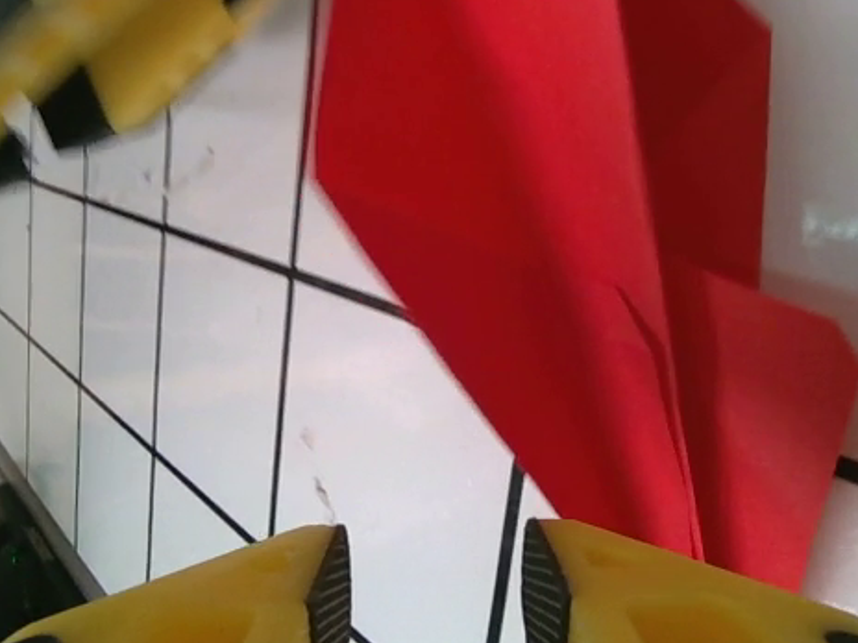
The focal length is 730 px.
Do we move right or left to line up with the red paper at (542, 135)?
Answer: Right
